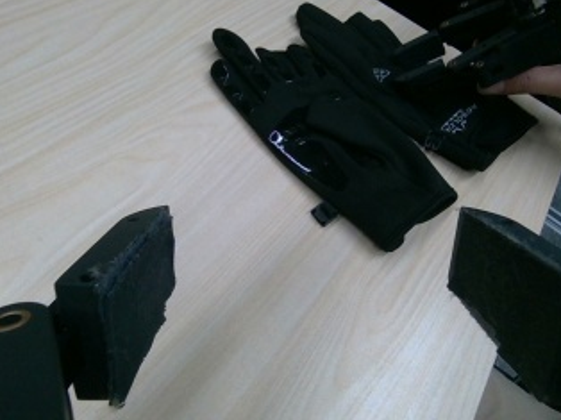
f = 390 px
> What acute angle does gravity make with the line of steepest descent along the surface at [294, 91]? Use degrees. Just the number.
81
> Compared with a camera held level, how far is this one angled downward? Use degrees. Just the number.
56
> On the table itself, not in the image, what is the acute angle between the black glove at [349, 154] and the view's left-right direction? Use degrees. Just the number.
51
